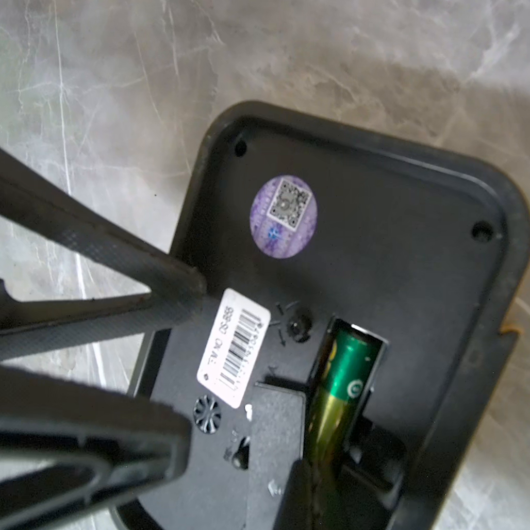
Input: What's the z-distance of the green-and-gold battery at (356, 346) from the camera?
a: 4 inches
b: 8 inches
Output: a
